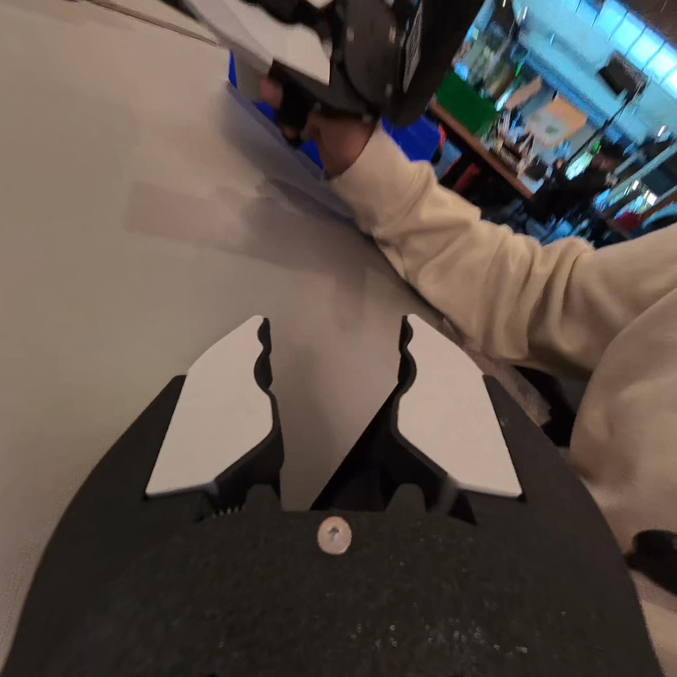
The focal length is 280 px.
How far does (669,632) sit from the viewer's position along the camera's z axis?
0.176m

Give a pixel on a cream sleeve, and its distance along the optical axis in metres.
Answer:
[458,256], 0.324 metres

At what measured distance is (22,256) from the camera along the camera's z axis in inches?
6.13

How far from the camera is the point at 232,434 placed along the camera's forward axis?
0.233 ft

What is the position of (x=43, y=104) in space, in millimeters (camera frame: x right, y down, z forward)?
(-232, -184, 223)

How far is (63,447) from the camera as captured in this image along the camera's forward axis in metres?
0.122

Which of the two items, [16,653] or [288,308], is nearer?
[16,653]

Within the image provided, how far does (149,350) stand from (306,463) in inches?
4.39

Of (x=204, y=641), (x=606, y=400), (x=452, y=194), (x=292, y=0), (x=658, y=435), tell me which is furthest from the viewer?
(x=452, y=194)

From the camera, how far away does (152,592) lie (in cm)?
4.3

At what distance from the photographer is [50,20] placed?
0.948 feet

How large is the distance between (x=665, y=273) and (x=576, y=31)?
22.611ft

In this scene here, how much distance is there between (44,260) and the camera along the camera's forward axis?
16.1 cm

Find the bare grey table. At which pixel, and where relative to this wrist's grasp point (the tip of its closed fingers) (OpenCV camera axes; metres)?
[110,219], offset (-0.156, -0.072, 0.053)

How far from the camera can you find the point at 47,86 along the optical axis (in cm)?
23.6

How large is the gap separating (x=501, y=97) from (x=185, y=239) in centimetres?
678.4

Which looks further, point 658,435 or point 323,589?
point 658,435

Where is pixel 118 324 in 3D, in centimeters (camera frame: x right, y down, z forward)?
(-12.5, -0.8, 16.1)

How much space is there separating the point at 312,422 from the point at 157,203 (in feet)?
0.685
